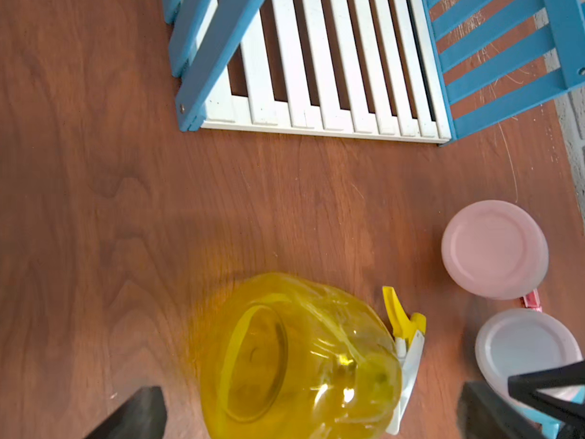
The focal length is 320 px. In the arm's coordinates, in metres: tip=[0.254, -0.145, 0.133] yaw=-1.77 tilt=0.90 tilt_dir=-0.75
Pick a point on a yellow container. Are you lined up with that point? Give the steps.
Yellow container: at (313, 418)
Spot straight below the gripper: (202, 350)
Gap right in the picture ≈ 0.030 m
Gap up in the picture ≈ -0.021 m
Picture right, in the arm's axes = (cos(yaw), sin(yaw)) = (cos(-1.77), sin(-1.77)) = (-0.198, -0.980)
Picture up, in the arm's axes = (-sin(yaw), cos(yaw)) = (0.980, -0.198)
Move = gap right × picture right + gap up × picture up = 0.030 × (-0.198, -0.980) + (-0.021) × (0.980, -0.198) = (-0.027, -0.025) m
New position = tip + move = (0.254, -0.145) + (-0.027, -0.025) = (0.227, -0.170) m
Length of the move = √((-0.027)² + (-0.025)²) = 0.037 m
Lined up (within 0.02 m)? 0.037 ≥ 0.02, so no
